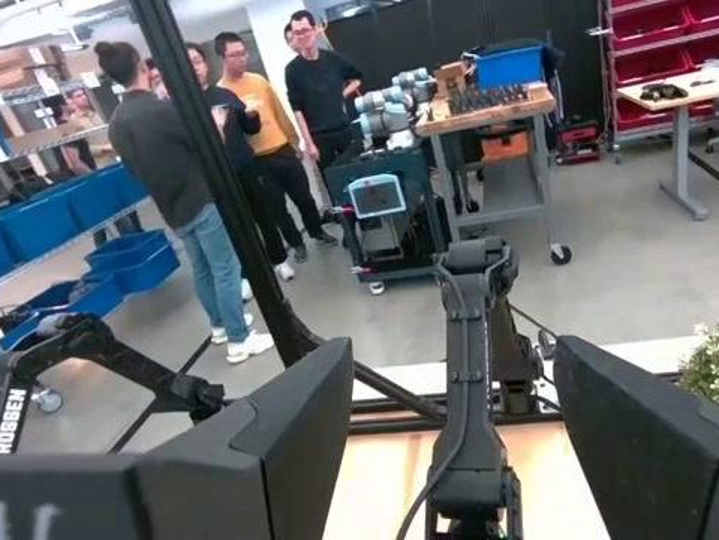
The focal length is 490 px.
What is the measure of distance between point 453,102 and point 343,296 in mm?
1405

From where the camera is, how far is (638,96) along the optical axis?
287.5cm

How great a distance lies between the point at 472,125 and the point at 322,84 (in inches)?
47.21

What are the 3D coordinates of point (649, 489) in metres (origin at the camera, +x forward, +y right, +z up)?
(0.068, 0.043, -0.033)

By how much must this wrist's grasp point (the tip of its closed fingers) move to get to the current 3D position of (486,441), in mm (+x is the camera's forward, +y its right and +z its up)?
(316, 93, -134)

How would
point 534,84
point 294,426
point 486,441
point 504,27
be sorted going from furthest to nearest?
1. point 504,27
2. point 534,84
3. point 486,441
4. point 294,426

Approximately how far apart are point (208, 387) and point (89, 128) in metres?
3.340

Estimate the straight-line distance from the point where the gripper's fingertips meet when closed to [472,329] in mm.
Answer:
377

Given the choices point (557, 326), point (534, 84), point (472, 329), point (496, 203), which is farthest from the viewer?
point (496, 203)

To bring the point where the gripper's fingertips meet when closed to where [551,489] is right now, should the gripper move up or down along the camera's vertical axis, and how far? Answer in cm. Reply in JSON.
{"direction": "down", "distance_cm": 30.0}

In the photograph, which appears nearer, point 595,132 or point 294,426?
point 294,426

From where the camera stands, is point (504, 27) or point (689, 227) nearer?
point (689, 227)

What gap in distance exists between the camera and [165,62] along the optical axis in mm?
635

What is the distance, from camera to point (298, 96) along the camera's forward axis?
3.338 metres

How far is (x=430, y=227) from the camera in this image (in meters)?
2.934

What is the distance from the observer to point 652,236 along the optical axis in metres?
2.829

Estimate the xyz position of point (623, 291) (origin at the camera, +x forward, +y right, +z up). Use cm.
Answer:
(242.2, 139.3, -11.5)

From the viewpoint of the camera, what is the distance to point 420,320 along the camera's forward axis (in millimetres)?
2721

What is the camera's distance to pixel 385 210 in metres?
2.870

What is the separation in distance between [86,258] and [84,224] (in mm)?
434

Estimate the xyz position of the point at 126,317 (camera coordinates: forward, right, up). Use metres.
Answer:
(4.010, -1.831, -0.375)

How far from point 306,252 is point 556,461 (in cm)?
335.2

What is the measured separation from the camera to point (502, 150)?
150.04 inches

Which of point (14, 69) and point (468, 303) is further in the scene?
point (14, 69)

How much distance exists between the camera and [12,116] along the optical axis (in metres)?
3.081

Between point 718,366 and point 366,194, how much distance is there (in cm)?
241.9

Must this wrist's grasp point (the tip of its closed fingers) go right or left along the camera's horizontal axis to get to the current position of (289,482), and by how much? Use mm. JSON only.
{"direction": "left", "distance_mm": 30}
